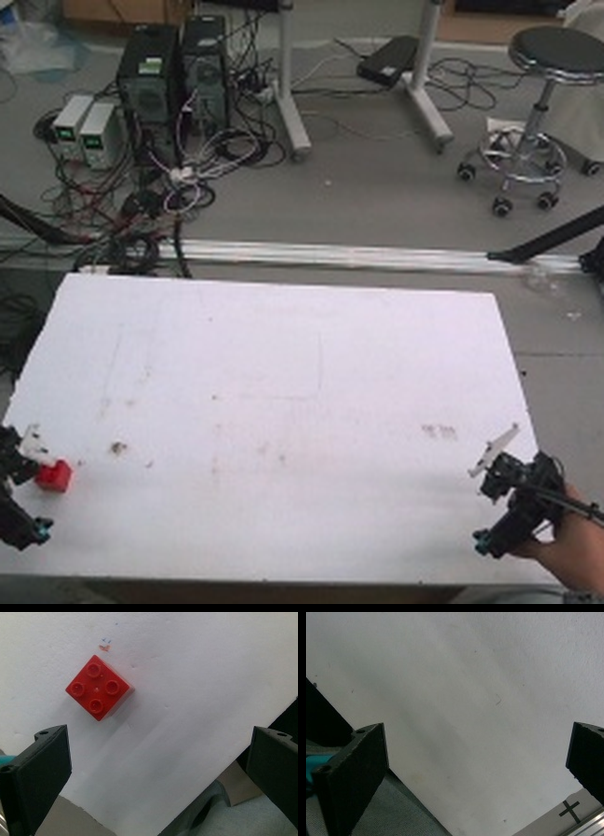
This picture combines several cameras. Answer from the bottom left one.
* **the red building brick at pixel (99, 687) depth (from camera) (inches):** 5.0
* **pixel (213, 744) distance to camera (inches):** 6.3
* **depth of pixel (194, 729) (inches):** 6.2
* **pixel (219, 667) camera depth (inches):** 6.0
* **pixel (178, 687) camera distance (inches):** 6.1
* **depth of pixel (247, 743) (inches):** 6.2
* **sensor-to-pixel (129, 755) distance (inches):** 6.4
